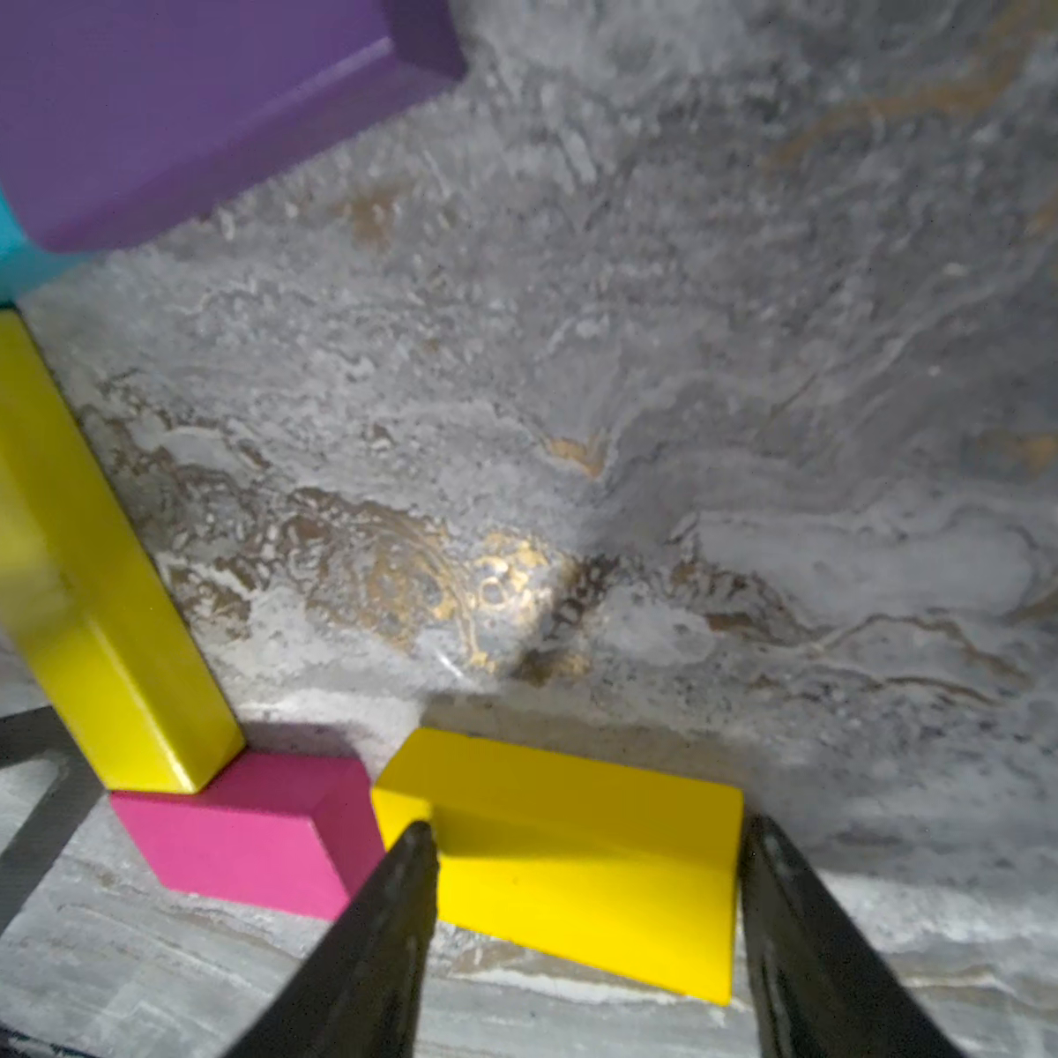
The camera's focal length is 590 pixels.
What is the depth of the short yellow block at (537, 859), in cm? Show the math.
Actual size ~ 6.2 cm
Edge pixels: (380, 829), (738, 898)
Size in pixels = sqrt((738 - 380)**2 + (898 - 829)**2) = 365 px
Depth = focal length * actual size / size in pixels = 590 * 6.2 / 365 = 10.0 cm
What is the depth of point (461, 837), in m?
0.100
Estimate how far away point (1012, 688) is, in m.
0.077
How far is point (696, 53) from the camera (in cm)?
6.2
